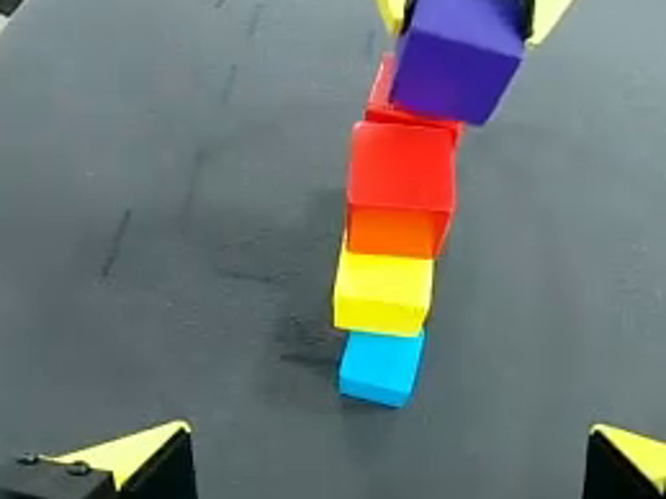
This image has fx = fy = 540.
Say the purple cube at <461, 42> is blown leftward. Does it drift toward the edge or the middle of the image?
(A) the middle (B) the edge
A

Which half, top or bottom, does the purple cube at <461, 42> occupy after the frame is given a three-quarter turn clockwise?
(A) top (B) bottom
A

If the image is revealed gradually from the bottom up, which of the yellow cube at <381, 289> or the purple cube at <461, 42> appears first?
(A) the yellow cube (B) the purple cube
A

